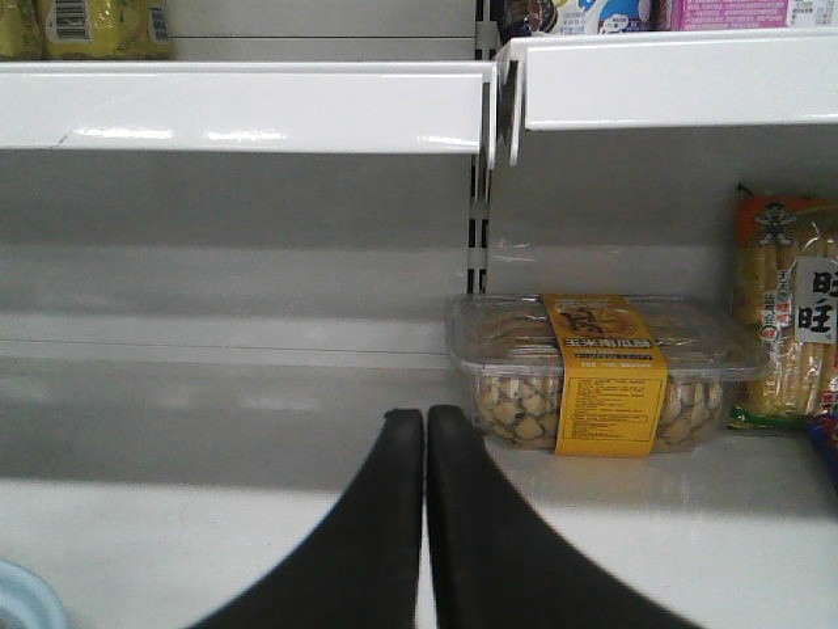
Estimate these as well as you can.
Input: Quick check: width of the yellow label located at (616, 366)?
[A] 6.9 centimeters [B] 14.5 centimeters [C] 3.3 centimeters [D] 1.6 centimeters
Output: A
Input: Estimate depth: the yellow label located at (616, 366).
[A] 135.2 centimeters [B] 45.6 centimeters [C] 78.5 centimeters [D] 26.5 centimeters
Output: B
